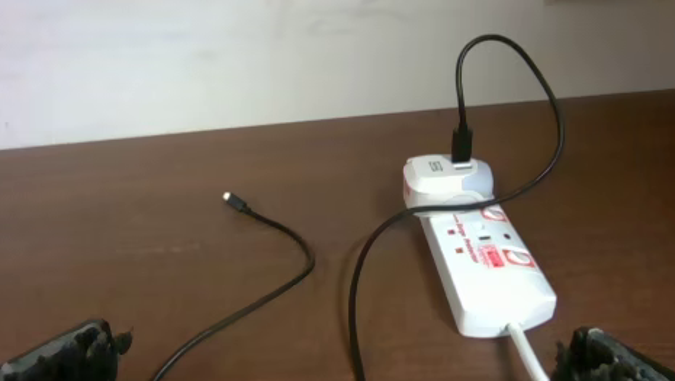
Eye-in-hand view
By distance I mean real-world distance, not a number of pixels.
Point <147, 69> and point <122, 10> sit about 7.0 cm from each other.
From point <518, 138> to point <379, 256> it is 26.6 cm.
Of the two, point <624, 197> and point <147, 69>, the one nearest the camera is point <624, 197>.
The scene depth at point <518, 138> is 54.2 cm.
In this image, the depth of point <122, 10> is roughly 53.2 cm.
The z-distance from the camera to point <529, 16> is 57.2 cm.
